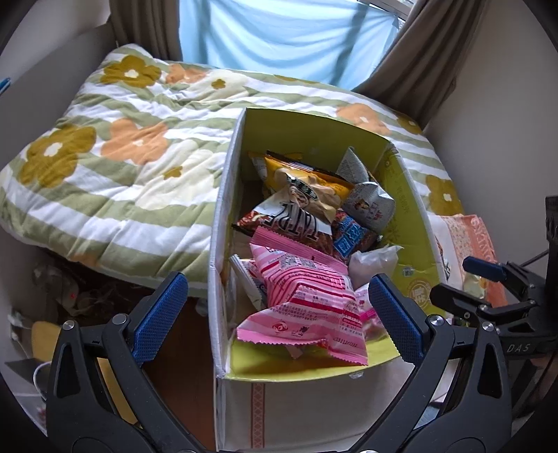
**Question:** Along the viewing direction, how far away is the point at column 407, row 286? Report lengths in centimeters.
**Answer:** It's roughly 24.6 cm from the lens.

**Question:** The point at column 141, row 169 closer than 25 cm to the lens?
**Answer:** No

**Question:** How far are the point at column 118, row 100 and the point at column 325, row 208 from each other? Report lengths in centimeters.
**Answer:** Just about 86.3 cm.

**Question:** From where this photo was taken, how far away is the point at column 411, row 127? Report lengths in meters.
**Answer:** That's 1.026 m.

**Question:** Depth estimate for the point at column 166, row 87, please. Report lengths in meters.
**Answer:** Approximately 0.755 m.

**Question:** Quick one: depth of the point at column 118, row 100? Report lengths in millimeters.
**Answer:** I'd say 570 mm.

